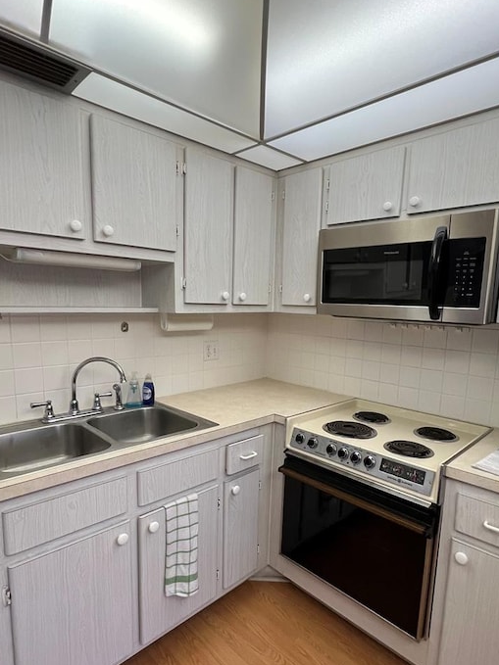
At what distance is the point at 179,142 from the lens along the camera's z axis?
1.96 m

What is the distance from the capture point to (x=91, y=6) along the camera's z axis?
3.82 ft

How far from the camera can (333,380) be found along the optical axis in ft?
8.19

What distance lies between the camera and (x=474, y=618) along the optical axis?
137 centimetres

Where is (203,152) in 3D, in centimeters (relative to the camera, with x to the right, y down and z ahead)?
(-22, -87, 205)

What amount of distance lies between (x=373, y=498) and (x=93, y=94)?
1902mm

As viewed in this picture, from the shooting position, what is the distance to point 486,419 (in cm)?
189

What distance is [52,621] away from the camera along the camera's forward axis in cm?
132

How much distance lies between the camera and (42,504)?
129cm

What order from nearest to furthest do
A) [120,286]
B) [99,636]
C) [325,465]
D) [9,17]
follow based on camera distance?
[9,17]
[99,636]
[325,465]
[120,286]

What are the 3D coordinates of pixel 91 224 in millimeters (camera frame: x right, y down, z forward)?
(-639, -432, 1700)

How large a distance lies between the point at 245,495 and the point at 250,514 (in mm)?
125

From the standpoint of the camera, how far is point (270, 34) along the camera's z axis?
133 cm

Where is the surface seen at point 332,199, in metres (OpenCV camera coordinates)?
(0.43, -0.67, 2.11)

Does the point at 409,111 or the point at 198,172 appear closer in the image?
the point at 409,111

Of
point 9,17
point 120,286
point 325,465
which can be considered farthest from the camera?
point 120,286

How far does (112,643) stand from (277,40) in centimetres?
219

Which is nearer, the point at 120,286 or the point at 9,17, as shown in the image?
the point at 9,17

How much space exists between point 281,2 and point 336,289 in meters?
1.14

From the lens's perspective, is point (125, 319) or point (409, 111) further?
point (125, 319)

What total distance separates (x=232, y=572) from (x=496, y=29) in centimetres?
230

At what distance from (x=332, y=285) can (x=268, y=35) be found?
1055mm

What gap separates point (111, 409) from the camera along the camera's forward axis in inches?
80.0
